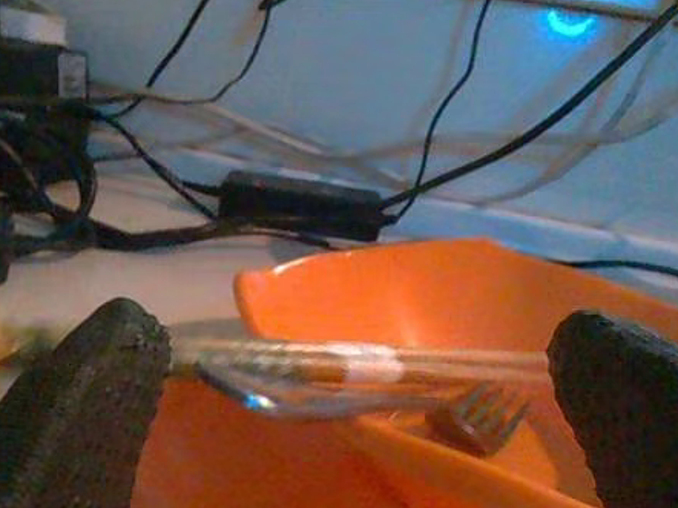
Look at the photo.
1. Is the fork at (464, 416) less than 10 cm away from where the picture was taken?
No.
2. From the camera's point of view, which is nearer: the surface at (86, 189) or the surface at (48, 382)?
The surface at (48, 382).
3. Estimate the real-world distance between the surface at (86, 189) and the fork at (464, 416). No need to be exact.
28 cm.
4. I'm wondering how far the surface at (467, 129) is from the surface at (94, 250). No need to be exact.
30 cm.
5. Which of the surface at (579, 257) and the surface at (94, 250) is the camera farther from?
The surface at (579, 257).
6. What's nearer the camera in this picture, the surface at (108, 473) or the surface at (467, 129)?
The surface at (108, 473).
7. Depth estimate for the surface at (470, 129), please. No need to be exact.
50 cm.
